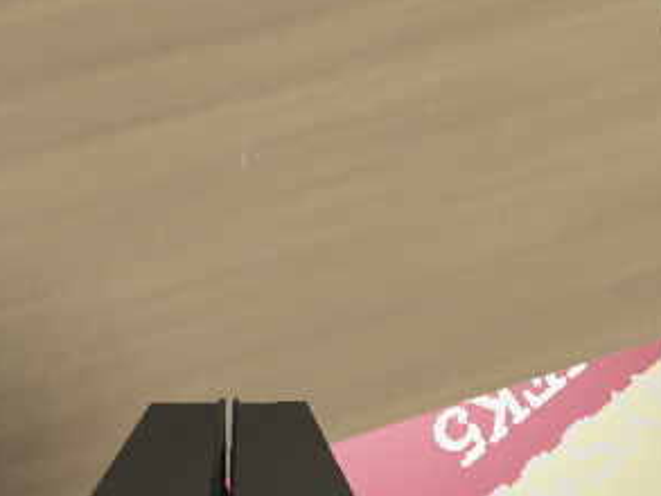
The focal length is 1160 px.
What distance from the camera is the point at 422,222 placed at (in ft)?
0.748

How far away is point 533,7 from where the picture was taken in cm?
23.3

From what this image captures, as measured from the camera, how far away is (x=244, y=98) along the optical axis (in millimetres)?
218

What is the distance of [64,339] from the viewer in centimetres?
20.9

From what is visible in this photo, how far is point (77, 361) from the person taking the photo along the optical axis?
21.0cm

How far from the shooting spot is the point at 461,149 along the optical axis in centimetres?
23.0

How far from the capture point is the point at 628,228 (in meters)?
0.240

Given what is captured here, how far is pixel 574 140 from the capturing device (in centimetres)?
23.6

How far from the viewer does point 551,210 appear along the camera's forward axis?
23.5 centimetres
